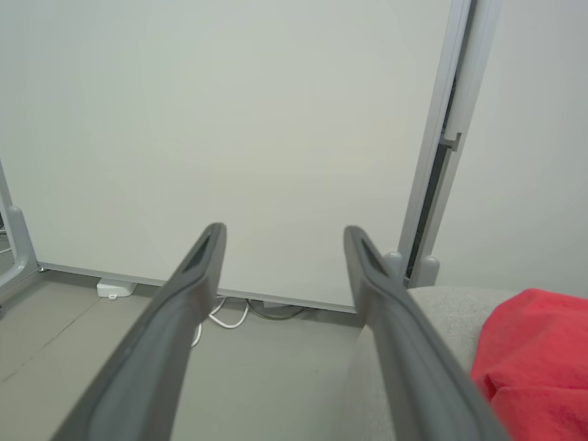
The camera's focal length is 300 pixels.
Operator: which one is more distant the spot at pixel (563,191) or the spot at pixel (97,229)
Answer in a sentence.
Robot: When the spot at pixel (563,191) and the spot at pixel (97,229) are compared by camera distance, the farther is the spot at pixel (97,229).
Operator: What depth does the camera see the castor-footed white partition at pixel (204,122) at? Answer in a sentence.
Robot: The distance between the lens and the castor-footed white partition at pixel (204,122) is 23.5 inches.
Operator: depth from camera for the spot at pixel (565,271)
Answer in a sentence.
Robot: Looking through the camera, the spot at pixel (565,271) is about 24.7 inches away.
